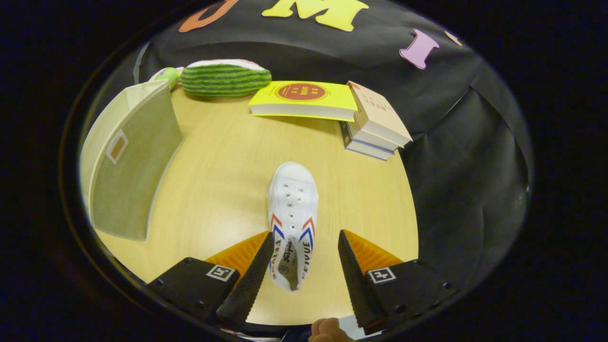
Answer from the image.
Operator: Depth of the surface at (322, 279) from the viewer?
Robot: about 21 cm
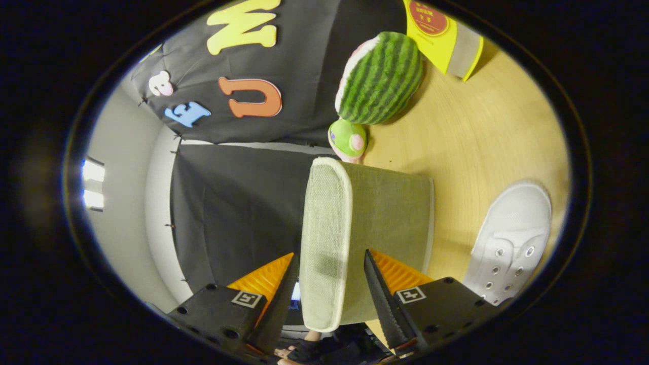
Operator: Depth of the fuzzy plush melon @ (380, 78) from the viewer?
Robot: about 21 cm
